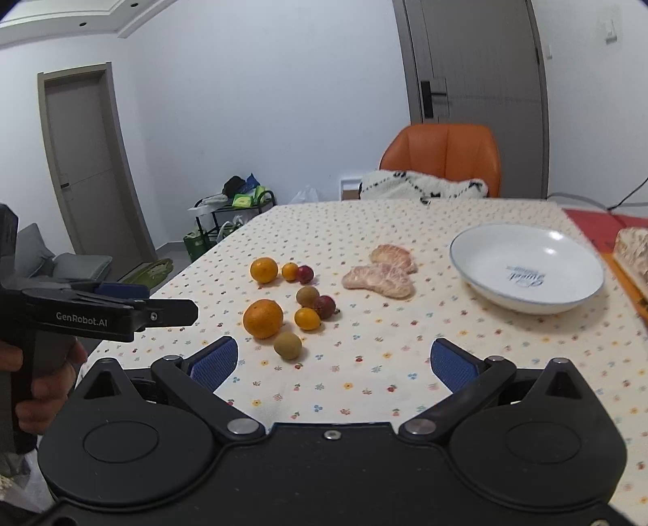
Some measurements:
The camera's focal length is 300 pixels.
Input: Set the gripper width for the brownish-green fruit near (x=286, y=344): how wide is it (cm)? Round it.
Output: 3
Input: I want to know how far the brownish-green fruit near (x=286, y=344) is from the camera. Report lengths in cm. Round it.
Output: 28
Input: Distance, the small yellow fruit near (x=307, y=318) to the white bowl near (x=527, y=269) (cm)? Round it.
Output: 29
